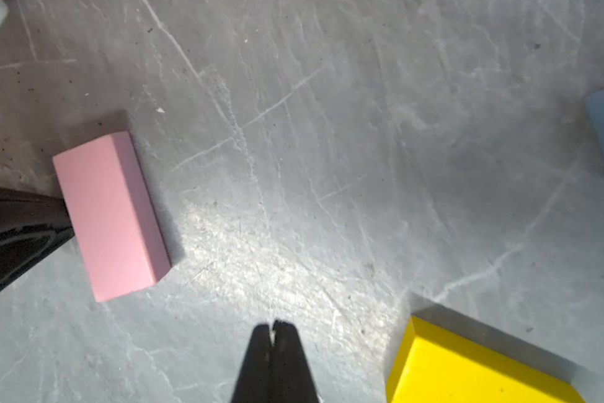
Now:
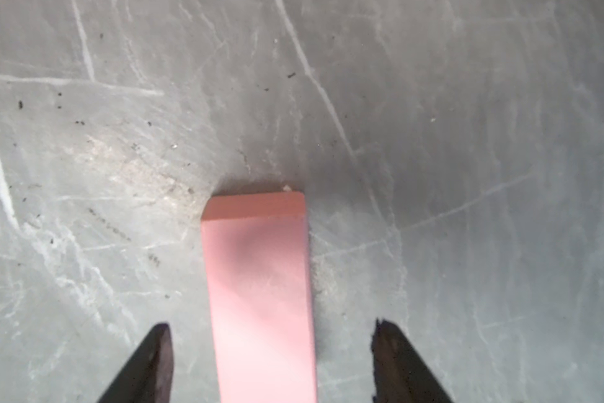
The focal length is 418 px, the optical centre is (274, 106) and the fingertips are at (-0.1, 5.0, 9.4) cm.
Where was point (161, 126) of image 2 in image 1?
[77, 82]
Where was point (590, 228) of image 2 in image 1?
[381, 100]
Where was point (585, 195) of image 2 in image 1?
[369, 74]
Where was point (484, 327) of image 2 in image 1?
[322, 199]
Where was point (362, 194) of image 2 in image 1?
[210, 105]
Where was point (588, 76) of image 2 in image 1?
out of view
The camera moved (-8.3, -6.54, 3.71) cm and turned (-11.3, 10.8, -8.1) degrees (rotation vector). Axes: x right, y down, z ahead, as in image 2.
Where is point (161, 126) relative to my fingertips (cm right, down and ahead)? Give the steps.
In image 1: (77, 82)
Lens distortion: small
Without the rotation = (77, 82) rotated by (11.3, -10.8, 8.1) degrees = (-28, -50)
Disparity in x = -28 - 161 = -189 px
Pixels from centre = -28 - 274 = -302 px
Depth = (focal length × move right - pixels from centre × move ahead) / disparity = (418 × (-8.3) - (-302) × 3.71) / (-189) = (-3469.4 - (-1120.42)) / (-189) = -2348.98 / (-189) = 12.4 cm
Right of the camera = (x - centre x) × depth / focal length = (161 - 274) × 12.4 / 418 = -3.4 cm
Down from the camera = (y - centre y) × depth / focal length = (126 - 106) × 12.4 / 418 = 0.6 cm
From the fingertips = (right, down, depth) - fingertips = (-3.4, 0.6, 12.4) - (-0.1, 5.0, 9.4) = (-3.3, -4.4, 3.0) cm
Between the fingers? no
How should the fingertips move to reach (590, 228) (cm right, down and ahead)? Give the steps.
In image 1: (381, 100)
Lens distortion: small
Without the rotation = (381, 100) rotated by (11.3, -10.8, 8.1) degrees = (307, 27)
Disparity in x = 307 - 590 = -283 px
Pixels from centre = 307 - 274 = 33 px
Depth = (focal length × move right - pixels from centre × move ahead) / disparity = (418 × (-8.3) - 33 × 3.71) / (-283) = (-3469.4 - 122.43) / (-283) = -3591.83 / (-283) = 12.7 cm
Right of the camera ≈ 9.6 cm
Down from the camera ≈ 3.5 cm
From the fingertips = (right, down, depth) - fingertips = (9.6, 3.5, 12.7) - (-0.1, 5.0, 9.4) = (9.7, -1.5, 3.3) cm
Between the fingers? no
